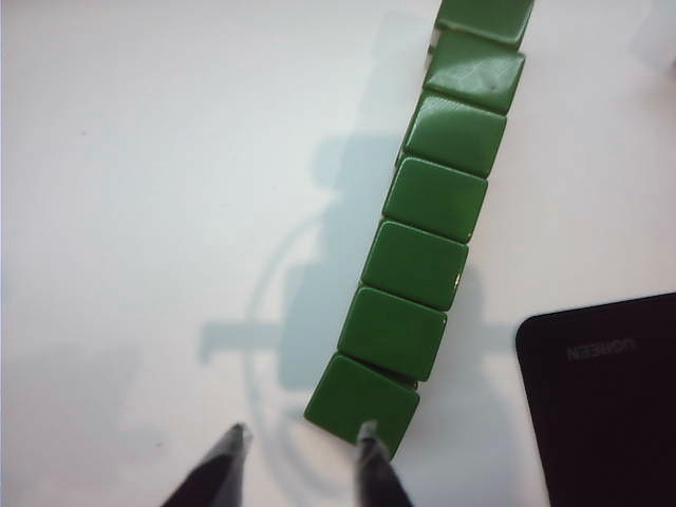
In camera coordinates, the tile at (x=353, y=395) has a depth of 21.4 cm.
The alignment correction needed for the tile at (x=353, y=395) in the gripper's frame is 1.1 cm to the right and 8.0 cm down.
